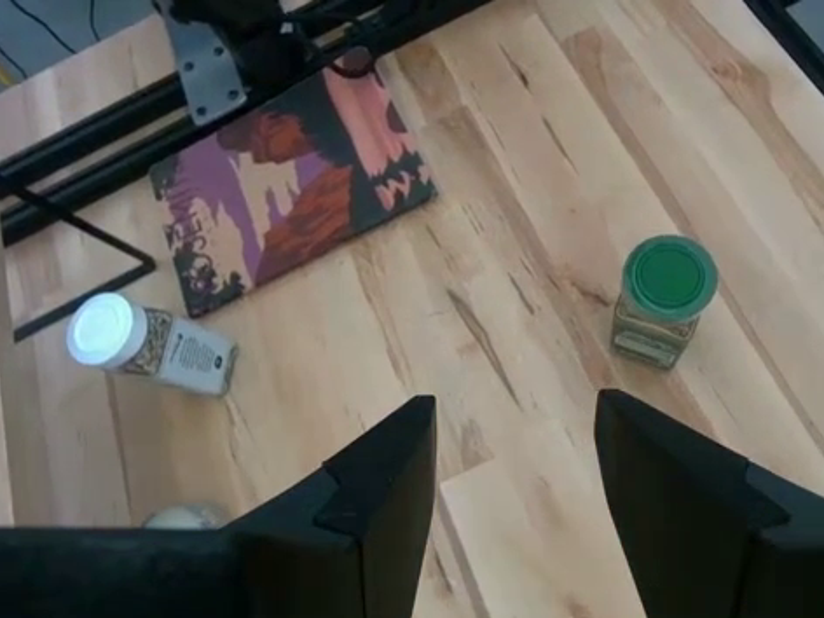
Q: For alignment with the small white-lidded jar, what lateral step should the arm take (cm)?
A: left 21.0 cm
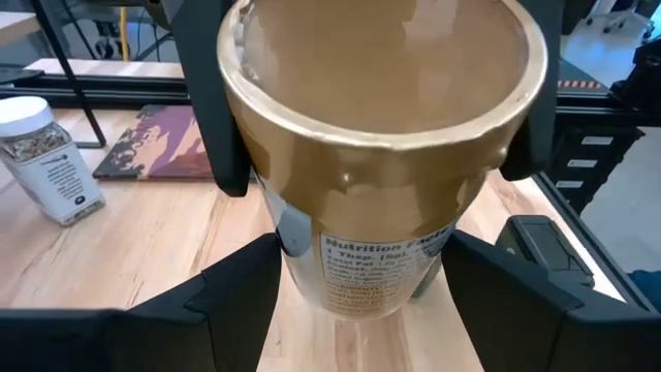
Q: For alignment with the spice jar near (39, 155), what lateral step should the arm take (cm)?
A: left 24.4 cm
